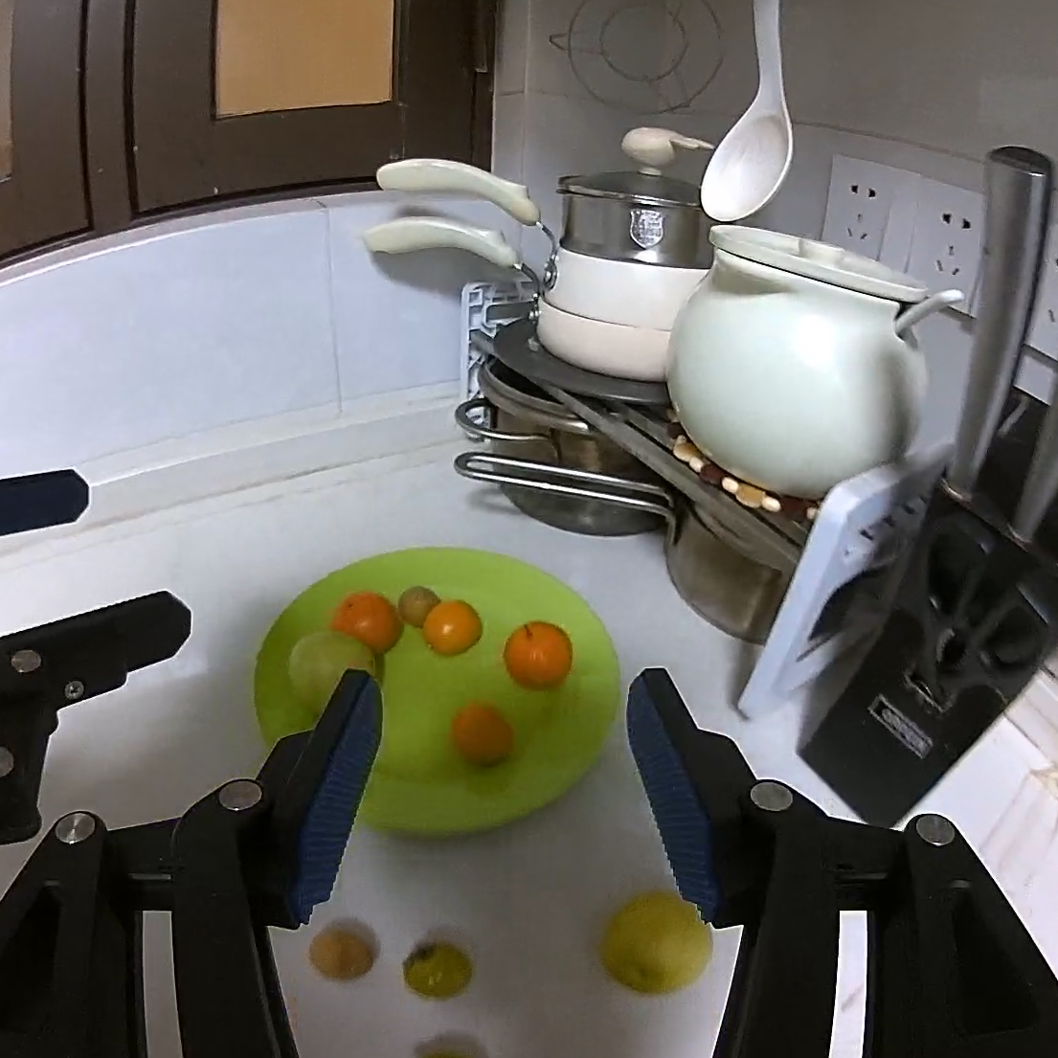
Is the measured width of the orange located at 535,657 above 8 cm? Return a boolean.
False
where is the plate located at 424,791 relative to the orange located at 535,657 in camera left/right, up/down, forward/back terms?
Left: 5.9 cm, then down: 6.2 cm, then back: 5.1 cm
